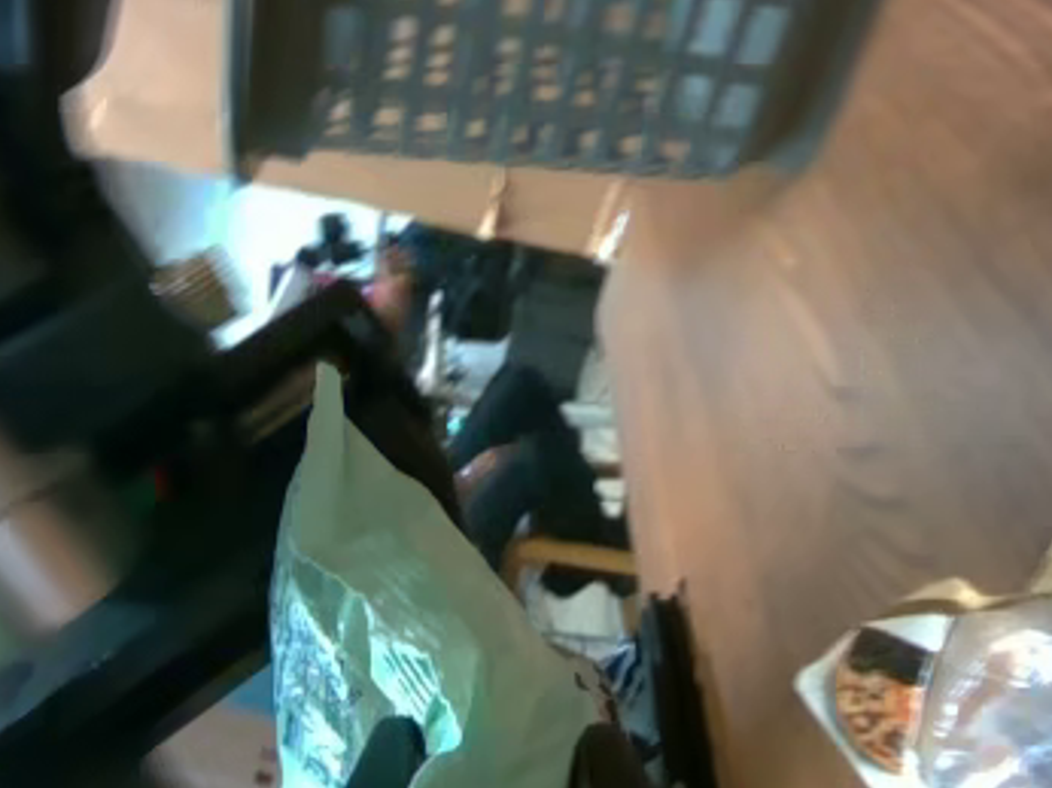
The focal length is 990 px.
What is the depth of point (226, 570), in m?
0.128
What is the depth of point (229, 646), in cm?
12.9
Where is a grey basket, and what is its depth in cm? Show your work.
Pixel: (576, 19)
Edge pixels: (235, 22), (868, 22)
Size in the image = 868 − 235 = 633 px
Actual size ≈ 28.0 cm
Distance = focal length × actual size ÷ size in the image = 990 × 28.0 ÷ 633 = 43.8 cm
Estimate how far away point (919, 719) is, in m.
0.278
